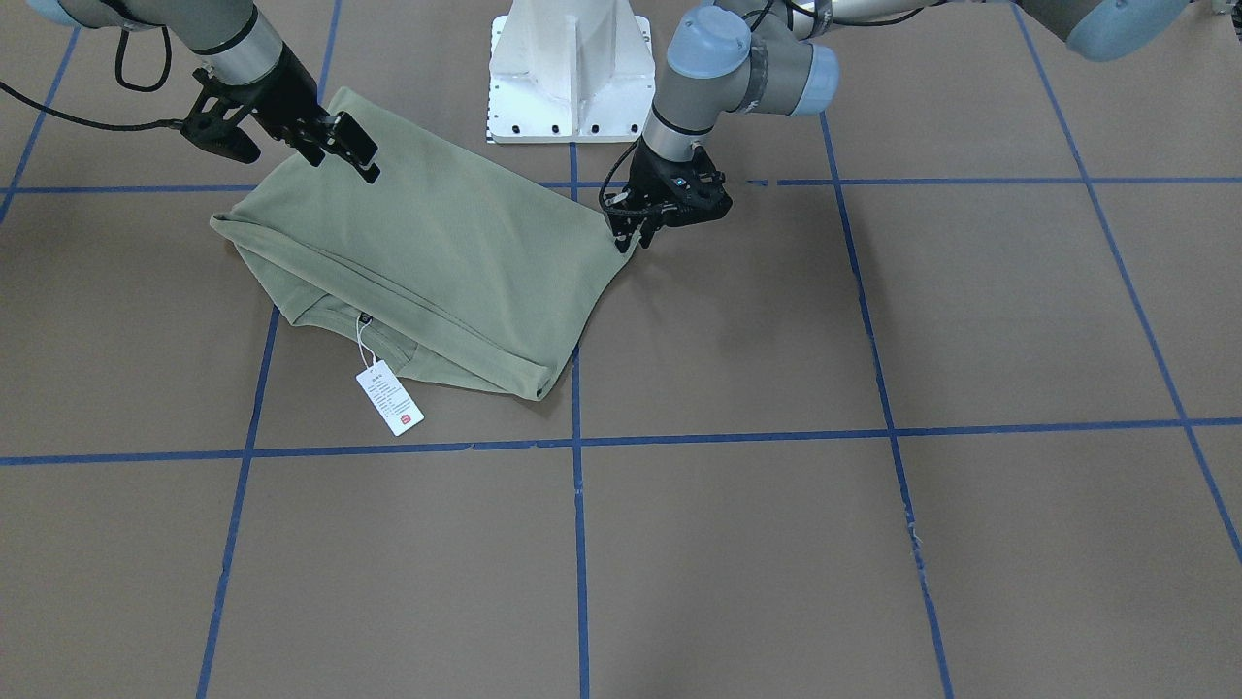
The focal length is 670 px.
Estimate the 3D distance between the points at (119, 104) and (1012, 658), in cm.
143.0
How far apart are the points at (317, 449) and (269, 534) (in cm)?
10.8
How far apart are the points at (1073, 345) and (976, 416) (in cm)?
19.3
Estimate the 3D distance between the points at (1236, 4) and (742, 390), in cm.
119.6
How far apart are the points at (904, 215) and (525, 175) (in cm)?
57.3
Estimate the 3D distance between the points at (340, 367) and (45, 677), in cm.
43.2
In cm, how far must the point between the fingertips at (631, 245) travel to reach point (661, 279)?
6.3
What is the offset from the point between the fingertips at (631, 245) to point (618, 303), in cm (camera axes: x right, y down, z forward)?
-1.8, 8.3, -1.8
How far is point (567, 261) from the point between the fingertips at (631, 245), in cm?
9.4
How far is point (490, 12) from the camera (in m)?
1.14
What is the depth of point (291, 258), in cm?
91.5
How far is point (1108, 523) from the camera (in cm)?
82.0
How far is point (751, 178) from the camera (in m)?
1.02
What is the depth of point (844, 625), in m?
0.76
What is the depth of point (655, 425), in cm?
84.7
